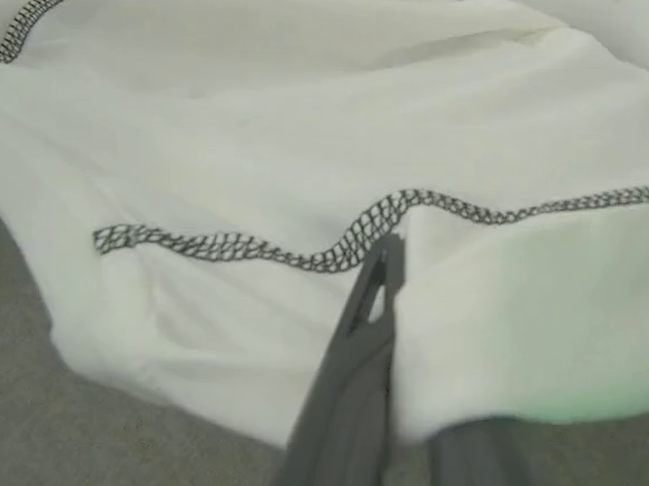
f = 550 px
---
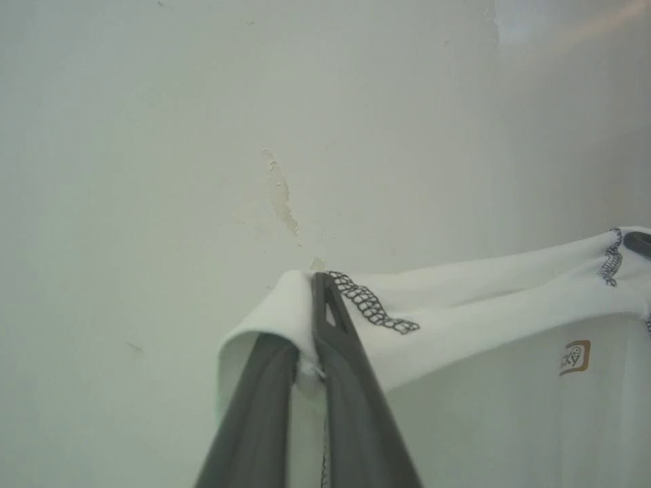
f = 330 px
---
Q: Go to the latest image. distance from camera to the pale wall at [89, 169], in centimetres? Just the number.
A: 26.1
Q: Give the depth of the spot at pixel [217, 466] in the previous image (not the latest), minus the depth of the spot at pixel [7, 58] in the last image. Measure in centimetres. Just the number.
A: -7.1
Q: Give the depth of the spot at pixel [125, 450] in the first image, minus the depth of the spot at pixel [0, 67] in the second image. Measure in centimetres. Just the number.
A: -5.9
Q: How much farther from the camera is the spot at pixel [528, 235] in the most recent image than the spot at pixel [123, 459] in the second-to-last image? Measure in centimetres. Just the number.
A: 27.0
